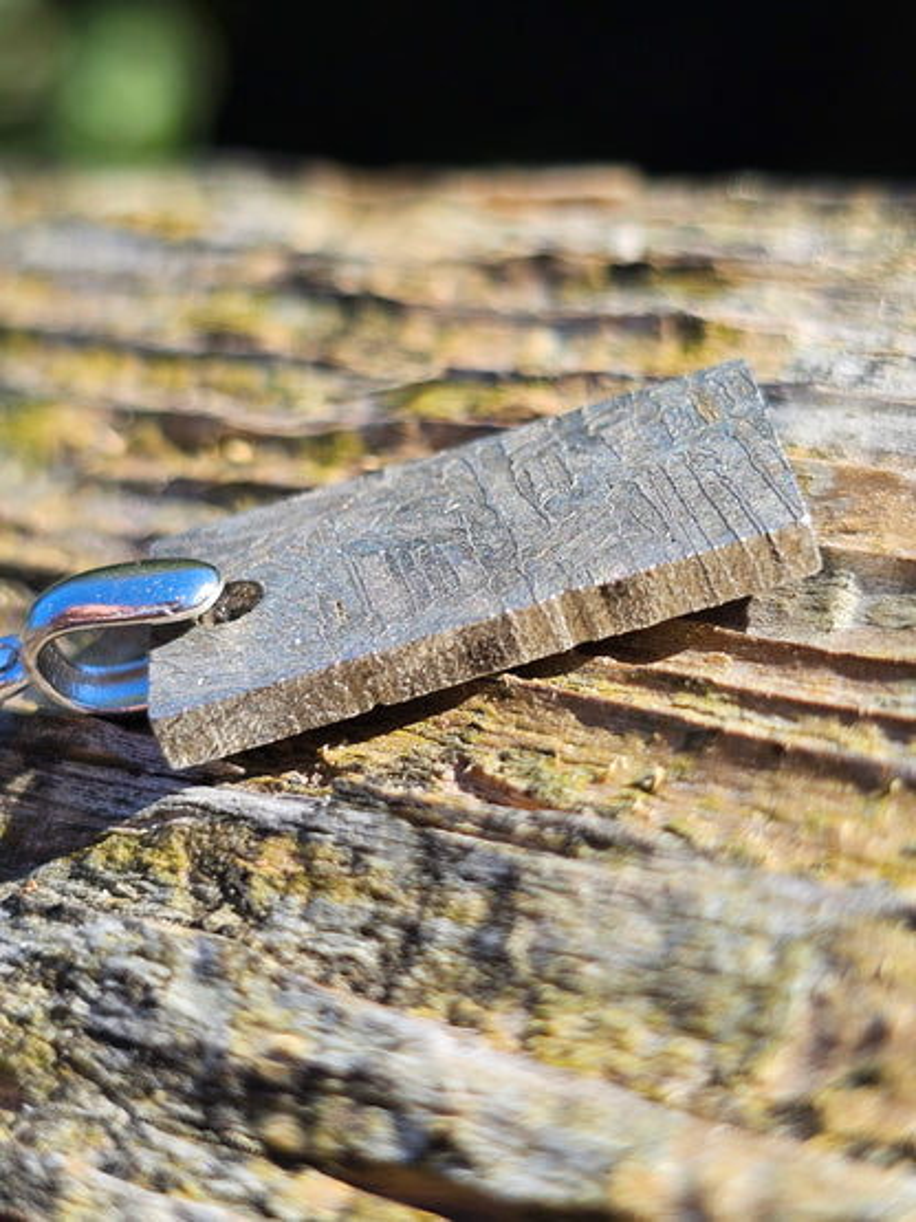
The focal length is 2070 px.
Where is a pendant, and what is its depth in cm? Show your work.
Position in the image: (478, 560)
Opposite edges: (155, 672), (782, 461)
Size in pixels = √((782 - 155)² + (672 - 461)²) = 662 px
Real size ≈ 2.4 cm
Distance from the camera = focal length · real size / size in pixels = 2070 · 2.4 / 662 = 7.5 cm
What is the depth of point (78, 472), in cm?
9.4
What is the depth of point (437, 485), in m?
0.08
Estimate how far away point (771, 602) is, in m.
0.07
